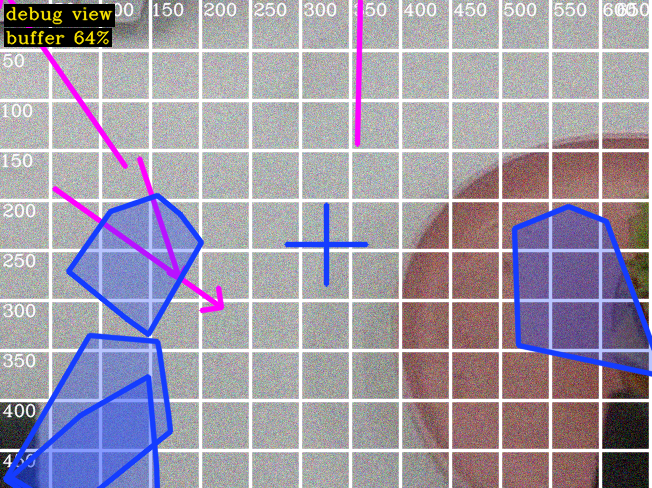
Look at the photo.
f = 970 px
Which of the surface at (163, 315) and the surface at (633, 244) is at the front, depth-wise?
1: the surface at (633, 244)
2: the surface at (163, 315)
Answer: 1
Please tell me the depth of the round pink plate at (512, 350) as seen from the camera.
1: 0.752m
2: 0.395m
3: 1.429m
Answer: 2
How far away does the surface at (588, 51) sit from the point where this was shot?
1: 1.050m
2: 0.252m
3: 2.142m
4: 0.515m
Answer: 4
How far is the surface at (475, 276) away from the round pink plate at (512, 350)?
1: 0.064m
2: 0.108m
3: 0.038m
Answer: 3
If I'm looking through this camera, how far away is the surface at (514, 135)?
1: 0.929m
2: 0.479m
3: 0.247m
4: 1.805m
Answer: 2
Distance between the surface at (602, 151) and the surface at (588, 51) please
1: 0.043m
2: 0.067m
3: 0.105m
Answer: 3
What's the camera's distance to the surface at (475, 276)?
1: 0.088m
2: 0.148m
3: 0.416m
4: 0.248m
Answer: 3
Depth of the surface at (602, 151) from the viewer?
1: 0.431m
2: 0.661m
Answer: 1
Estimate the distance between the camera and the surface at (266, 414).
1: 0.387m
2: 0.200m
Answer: 1
